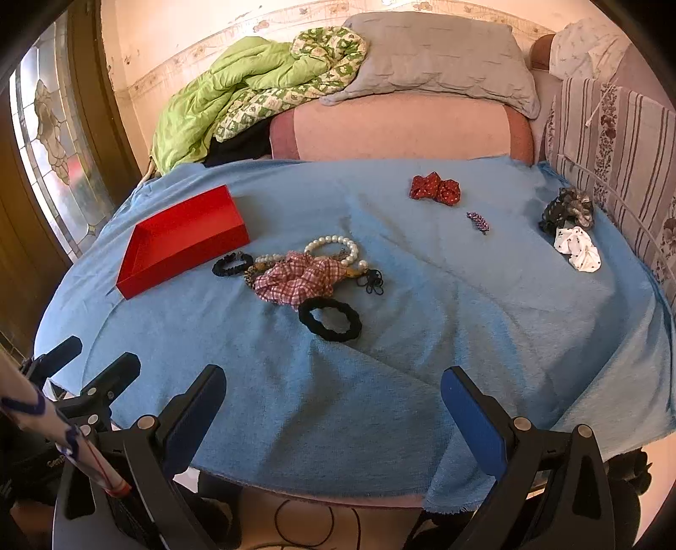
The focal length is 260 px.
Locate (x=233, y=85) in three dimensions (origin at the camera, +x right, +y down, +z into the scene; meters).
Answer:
(-0.325, -0.674, 0.599)

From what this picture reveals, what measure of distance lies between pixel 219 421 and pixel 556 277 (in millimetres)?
416

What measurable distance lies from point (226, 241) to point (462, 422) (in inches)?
14.80

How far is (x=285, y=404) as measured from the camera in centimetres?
19.7

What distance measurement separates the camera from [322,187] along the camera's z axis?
50.2 cm

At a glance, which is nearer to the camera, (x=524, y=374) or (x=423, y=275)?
(x=524, y=374)

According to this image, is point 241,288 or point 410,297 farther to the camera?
point 241,288

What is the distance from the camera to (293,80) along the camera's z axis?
1.799 ft

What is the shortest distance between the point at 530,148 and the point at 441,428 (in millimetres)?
811

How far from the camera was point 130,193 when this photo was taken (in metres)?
0.957

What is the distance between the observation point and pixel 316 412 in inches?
7.50

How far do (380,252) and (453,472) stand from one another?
10.29 inches

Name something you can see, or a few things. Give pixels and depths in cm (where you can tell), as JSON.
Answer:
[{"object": "striped floral cover", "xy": [613, 139]}, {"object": "black hair tie", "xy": [330, 320]}, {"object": "red scrunchie", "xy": [435, 189], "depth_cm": 38.6}, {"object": "empty red tray", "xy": [182, 241], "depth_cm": 42.4}, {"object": "cable", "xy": [333, 523]}, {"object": "black beaded band", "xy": [231, 264]}]

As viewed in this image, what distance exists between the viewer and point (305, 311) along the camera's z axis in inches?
8.75

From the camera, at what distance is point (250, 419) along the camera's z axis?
0.630 feet

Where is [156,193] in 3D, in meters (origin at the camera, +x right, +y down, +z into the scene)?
(-0.579, -0.322, 0.662)

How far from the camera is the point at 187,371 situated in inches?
9.03

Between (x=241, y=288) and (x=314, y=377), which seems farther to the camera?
(x=241, y=288)
